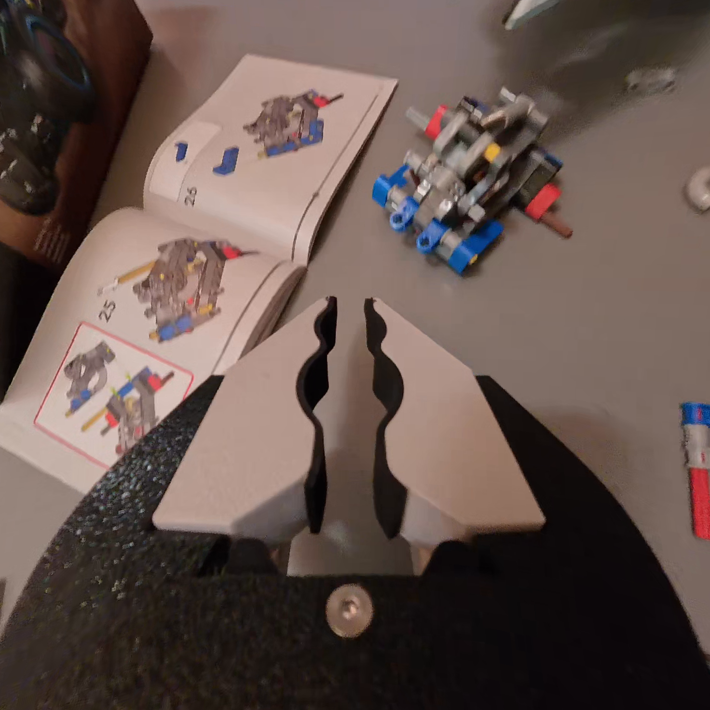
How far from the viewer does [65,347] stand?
18.1 centimetres

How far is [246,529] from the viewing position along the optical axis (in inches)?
2.54

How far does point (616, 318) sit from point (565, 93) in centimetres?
13.5

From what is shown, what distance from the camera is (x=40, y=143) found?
18.3 cm

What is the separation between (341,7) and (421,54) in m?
0.074

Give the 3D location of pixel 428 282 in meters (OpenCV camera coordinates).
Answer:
(0.035, -0.035, 0.184)

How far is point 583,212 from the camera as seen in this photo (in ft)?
0.612

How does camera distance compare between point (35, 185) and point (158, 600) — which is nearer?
point (158, 600)

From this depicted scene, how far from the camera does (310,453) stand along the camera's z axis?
77mm

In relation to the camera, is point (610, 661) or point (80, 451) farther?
point (80, 451)

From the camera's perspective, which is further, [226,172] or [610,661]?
[226,172]

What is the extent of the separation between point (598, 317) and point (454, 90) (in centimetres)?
15.3

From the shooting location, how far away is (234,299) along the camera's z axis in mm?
174

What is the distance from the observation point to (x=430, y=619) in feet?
0.165

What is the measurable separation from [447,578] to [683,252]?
7.72 inches

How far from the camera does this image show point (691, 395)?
15.6 centimetres

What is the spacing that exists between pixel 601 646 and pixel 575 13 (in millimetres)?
318

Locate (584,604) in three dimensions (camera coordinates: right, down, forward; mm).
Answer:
(32, 35, 56)

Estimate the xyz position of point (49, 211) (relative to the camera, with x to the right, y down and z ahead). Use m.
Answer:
(-0.152, -0.072, 0.190)

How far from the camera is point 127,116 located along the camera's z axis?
0.793ft

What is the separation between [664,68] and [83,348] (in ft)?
1.095
